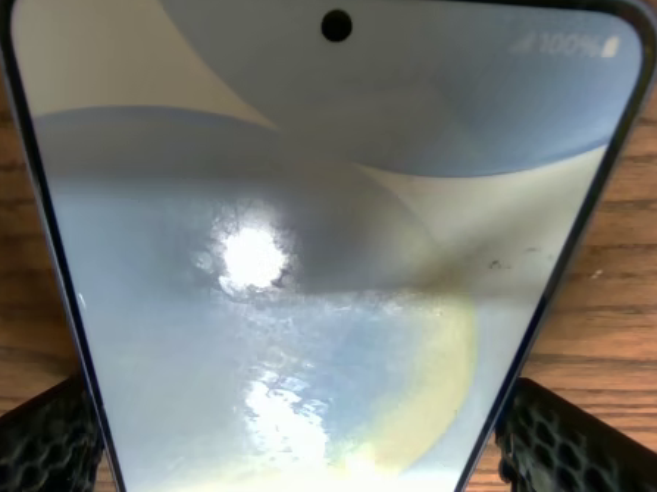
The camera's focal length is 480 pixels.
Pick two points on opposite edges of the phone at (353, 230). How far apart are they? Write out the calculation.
Real span: about 8.2 cm
Opposite edges: (46, 226), (581, 233)
Span in pixels = sqrt((581 - 46)^2 + (233 - 226)^2) = 535 px
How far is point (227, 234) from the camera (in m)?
0.071
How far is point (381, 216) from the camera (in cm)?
7.0
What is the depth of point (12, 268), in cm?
7.8
